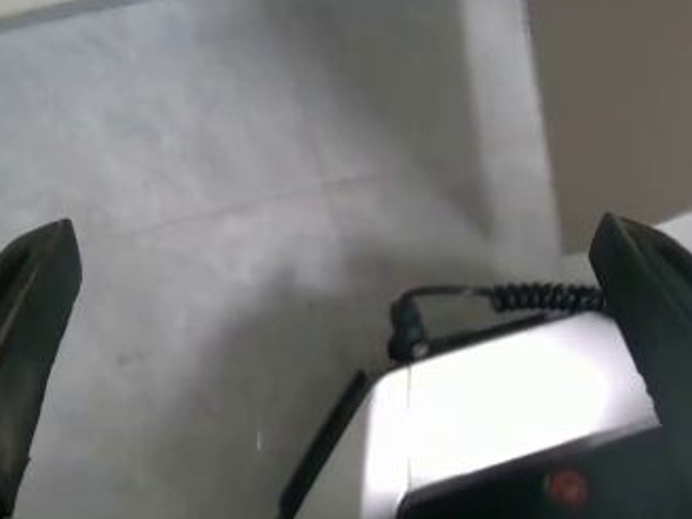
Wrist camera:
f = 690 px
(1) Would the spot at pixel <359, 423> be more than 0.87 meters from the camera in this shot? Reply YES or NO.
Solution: NO.
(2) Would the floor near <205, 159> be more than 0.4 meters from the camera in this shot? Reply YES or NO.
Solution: YES.
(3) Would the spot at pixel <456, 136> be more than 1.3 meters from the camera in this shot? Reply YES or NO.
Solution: NO.
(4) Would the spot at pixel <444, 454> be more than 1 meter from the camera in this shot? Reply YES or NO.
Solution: NO.
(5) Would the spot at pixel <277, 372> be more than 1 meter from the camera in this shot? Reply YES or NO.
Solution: NO.
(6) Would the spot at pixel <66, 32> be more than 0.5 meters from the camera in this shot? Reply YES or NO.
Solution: YES.
